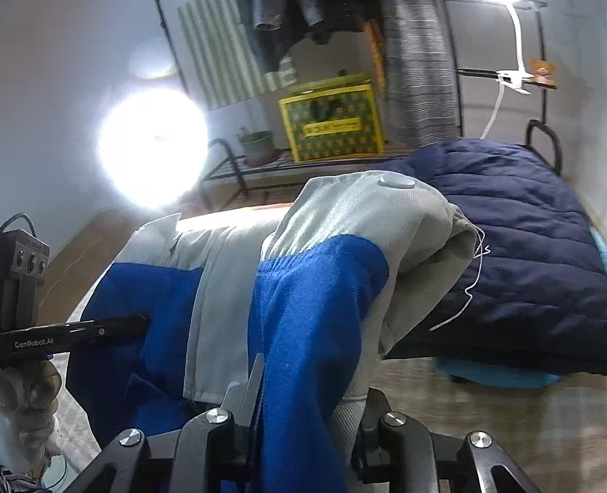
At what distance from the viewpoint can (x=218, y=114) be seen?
1.25 m

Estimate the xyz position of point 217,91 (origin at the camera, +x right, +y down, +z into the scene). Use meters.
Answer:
(-0.357, -0.667, 1.076)

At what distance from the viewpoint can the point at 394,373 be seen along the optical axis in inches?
11.45

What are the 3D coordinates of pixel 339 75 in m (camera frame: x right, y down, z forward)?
(0.142, -0.675, 1.000)

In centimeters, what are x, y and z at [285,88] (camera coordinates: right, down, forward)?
(-7.1, -65.2, 107.3)

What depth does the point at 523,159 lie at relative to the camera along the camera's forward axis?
0.35 m

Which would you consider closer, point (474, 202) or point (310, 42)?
point (474, 202)

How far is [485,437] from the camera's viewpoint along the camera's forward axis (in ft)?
0.18

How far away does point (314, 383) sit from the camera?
69mm

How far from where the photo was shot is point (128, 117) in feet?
2.27

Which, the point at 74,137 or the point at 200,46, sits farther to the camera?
the point at 74,137

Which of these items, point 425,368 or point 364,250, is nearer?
point 364,250

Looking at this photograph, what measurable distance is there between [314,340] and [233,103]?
123.5 cm

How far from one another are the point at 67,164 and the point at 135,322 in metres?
2.63

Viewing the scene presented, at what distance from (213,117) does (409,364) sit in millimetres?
1349

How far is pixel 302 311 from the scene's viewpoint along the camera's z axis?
0.273ft

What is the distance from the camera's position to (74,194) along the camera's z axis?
1.97 metres

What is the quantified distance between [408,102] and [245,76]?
2.153 feet

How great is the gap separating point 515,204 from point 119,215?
2.56 meters

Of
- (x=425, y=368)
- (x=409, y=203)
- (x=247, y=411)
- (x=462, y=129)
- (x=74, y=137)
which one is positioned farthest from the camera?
(x=74, y=137)

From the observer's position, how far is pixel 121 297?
0.18 m

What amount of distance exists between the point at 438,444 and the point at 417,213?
0.08 m

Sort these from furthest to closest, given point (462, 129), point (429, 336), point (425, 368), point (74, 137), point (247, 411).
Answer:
point (74, 137) → point (462, 129) → point (425, 368) → point (429, 336) → point (247, 411)
